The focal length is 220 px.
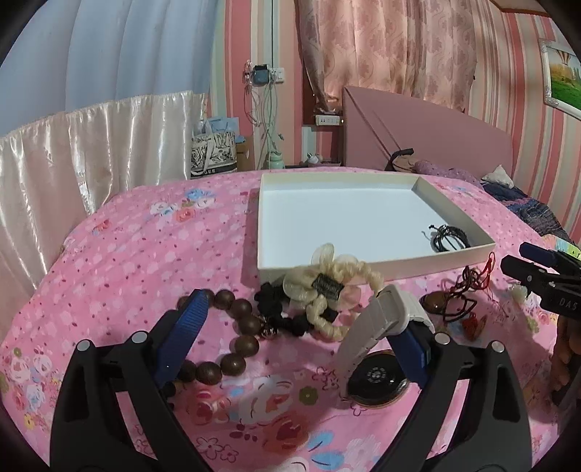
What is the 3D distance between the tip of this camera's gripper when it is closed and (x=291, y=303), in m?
0.063

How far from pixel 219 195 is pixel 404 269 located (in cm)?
31.9

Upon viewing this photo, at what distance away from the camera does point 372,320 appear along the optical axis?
9.3 cm

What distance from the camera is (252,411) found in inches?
4.60

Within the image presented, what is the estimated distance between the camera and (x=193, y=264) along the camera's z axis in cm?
24.4

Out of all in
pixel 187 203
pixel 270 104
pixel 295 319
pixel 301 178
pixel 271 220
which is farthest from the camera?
pixel 270 104

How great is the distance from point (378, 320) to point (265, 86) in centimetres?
132.6

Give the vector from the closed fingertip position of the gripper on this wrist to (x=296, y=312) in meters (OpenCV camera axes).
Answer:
(0.006, 0.034, 0.054)

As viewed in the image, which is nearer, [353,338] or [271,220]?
[353,338]

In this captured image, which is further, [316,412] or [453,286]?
[453,286]

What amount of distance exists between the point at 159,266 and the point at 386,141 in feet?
4.456

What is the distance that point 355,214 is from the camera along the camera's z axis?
33.9 centimetres

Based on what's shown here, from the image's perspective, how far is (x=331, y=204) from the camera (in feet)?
1.190

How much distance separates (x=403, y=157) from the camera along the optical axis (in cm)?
121.3

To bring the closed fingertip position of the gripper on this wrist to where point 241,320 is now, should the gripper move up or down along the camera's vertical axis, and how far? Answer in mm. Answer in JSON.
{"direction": "down", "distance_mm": 39}

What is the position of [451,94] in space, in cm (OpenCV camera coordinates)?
(121.5, -103.8, 112.4)

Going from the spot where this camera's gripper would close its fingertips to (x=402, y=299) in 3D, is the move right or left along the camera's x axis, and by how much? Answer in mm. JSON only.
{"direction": "right", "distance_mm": 49}

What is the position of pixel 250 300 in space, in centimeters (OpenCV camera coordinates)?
(-3.9, 6.5, 20.6)

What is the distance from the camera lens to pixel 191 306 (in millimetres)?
92

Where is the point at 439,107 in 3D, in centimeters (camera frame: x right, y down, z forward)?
(106.5, -88.5, 115.6)

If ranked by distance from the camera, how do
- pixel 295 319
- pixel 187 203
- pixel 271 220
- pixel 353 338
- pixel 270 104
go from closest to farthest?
1. pixel 353 338
2. pixel 295 319
3. pixel 271 220
4. pixel 187 203
5. pixel 270 104

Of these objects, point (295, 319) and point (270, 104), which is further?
point (270, 104)

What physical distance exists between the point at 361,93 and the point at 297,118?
0.419m

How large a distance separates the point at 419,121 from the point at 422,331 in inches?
61.66

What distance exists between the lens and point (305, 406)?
0.121 m

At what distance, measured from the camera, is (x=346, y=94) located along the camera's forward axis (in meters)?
1.085

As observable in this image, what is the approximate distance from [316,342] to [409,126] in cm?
147.2
